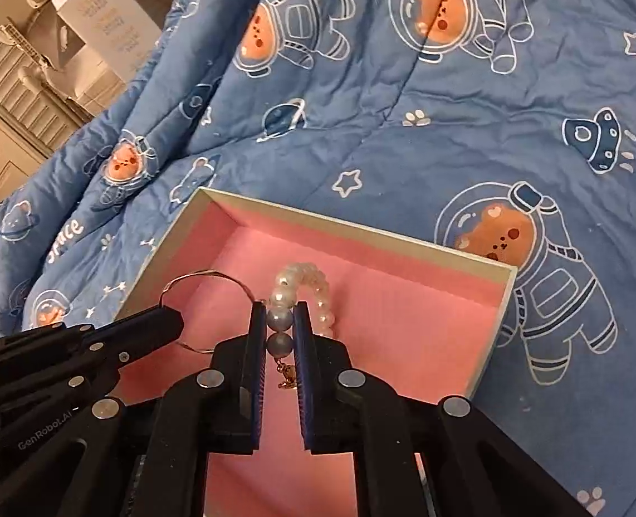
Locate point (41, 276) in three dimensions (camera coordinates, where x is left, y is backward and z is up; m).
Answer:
(0.311, -0.297, -0.030)

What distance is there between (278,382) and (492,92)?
0.233m

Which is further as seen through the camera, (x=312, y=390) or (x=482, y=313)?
(x=482, y=313)

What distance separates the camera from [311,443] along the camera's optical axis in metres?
0.071

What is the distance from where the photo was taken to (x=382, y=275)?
18.7 cm

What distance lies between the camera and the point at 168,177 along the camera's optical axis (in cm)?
32.1

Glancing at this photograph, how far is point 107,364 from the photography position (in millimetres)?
121

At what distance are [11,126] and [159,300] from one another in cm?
146.9

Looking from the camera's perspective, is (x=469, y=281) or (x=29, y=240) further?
(x=29, y=240)

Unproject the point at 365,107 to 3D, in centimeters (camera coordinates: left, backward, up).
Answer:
(-4.0, -25.0, 11.7)

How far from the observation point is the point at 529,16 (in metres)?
0.158

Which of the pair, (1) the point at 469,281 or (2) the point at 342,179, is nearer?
(1) the point at 469,281

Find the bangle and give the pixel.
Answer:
[211, 276]

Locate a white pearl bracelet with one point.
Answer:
[306, 279]

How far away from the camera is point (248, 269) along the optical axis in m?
0.232

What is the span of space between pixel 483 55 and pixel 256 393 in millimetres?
241

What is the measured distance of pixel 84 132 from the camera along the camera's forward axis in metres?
0.310

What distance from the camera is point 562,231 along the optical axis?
15.1 centimetres

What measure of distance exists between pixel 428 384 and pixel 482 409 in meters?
0.030
